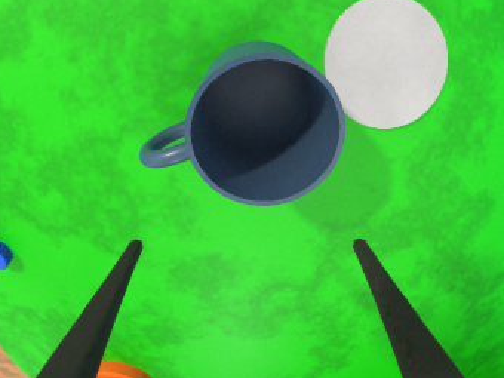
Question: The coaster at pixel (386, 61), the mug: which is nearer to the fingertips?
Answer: The nearer one: the mug.

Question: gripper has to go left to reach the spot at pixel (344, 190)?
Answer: no

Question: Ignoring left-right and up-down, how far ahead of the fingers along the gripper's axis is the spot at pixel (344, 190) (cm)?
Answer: Approx. 14.2 centimeters.

